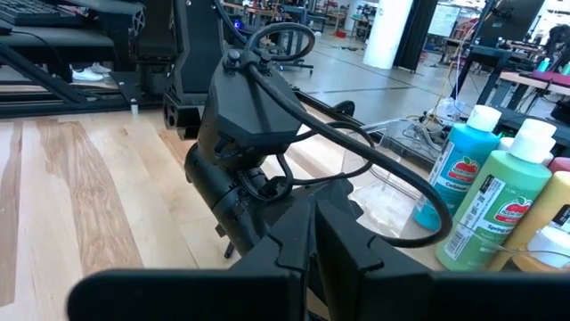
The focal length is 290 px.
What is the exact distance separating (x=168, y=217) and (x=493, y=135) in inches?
15.01

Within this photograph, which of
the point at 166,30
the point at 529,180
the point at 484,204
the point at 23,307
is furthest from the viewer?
the point at 166,30

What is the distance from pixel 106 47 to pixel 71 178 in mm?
562

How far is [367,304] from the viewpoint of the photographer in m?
0.057

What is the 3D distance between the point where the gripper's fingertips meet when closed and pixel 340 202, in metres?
0.099

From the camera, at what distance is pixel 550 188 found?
25.7 centimetres

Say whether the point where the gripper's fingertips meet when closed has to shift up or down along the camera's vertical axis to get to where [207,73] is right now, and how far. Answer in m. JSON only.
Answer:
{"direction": "up", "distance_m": 0.095}

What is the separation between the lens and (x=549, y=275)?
0.036 m

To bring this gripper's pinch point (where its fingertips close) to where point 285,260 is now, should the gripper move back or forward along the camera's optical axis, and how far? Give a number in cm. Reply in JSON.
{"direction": "back", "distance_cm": 4.7}

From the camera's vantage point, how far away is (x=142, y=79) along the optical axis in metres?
0.571

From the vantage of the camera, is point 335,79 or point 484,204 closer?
point 484,204

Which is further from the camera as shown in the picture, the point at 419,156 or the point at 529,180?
the point at 419,156

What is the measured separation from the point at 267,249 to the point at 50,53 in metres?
0.855

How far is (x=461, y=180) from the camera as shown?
0.339 meters

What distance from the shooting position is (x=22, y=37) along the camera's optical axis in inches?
24.89

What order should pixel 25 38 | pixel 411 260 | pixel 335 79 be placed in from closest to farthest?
pixel 411 260 → pixel 25 38 → pixel 335 79

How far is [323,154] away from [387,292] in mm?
486

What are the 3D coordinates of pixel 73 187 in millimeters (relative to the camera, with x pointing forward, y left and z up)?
(343, 252, -31)

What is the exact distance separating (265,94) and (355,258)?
5.94 inches

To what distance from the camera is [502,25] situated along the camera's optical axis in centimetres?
284.1

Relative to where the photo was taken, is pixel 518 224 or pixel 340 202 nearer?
pixel 340 202

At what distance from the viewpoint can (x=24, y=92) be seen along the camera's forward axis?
50.2 centimetres

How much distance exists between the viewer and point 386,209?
0.412 metres

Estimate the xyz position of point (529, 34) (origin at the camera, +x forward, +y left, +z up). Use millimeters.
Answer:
(2754, -2342, 1219)

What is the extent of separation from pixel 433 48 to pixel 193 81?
272.39 inches

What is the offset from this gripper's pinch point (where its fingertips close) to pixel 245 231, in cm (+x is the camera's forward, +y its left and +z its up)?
(10.9, 4.0, -3.4)

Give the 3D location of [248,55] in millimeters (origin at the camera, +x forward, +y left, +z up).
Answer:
(198, 24, 72)
